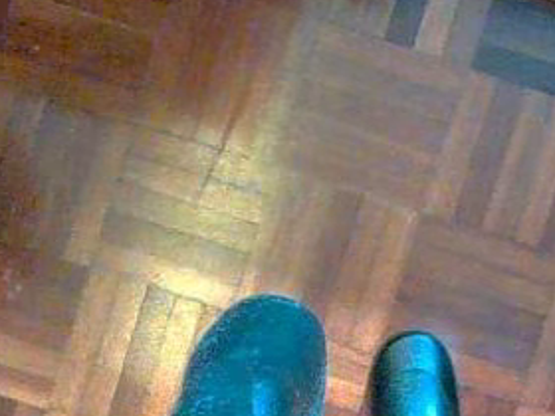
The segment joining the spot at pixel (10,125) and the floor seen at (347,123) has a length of 28 cm.
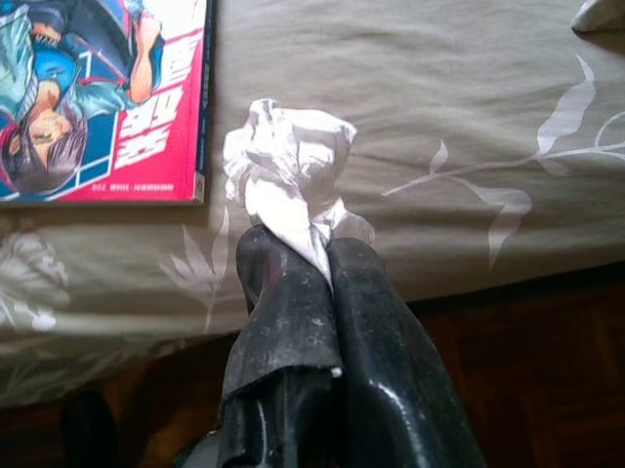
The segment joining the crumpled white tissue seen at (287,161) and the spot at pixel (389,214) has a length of 16 cm.
